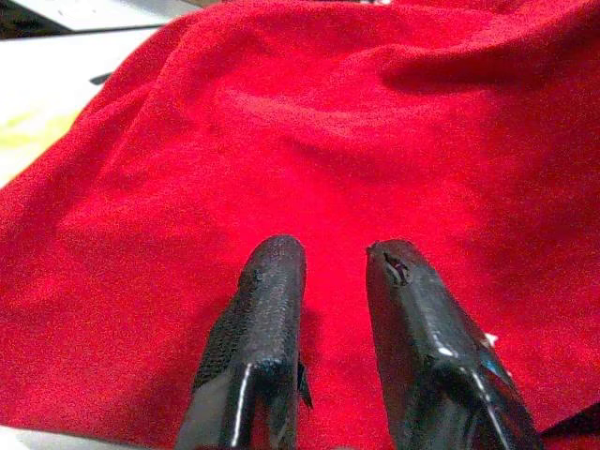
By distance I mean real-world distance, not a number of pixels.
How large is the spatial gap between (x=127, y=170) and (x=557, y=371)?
6.39 inches

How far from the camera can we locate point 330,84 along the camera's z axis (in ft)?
0.565

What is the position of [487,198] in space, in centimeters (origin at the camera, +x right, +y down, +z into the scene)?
(7.0, -1.1, 13.9)

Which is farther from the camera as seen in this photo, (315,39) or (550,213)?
(315,39)

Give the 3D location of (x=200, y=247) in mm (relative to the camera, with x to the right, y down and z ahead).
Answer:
(-35, 8, 132)

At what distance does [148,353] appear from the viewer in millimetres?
123

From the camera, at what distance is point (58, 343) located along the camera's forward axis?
0.128 m

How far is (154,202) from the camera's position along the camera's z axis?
138 mm

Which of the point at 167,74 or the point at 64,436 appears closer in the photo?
the point at 64,436

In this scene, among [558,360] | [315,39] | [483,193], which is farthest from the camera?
[315,39]

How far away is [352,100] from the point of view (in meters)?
0.165

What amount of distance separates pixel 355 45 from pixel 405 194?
0.087 meters

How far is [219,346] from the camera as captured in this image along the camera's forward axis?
0.061 meters

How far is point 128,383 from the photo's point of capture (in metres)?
0.119

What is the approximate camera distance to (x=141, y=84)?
167 millimetres

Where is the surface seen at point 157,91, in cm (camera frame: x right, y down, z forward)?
(-5.9, -5.6, 15.6)

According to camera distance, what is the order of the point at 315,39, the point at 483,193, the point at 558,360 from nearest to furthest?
the point at 558,360 < the point at 483,193 < the point at 315,39

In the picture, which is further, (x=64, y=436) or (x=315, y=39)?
(x=315, y=39)

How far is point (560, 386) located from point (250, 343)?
0.097m

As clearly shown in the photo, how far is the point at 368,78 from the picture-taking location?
0.558 feet

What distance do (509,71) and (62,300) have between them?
0.618 feet

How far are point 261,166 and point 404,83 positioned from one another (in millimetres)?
76

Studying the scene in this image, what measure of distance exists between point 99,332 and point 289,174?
0.280ft
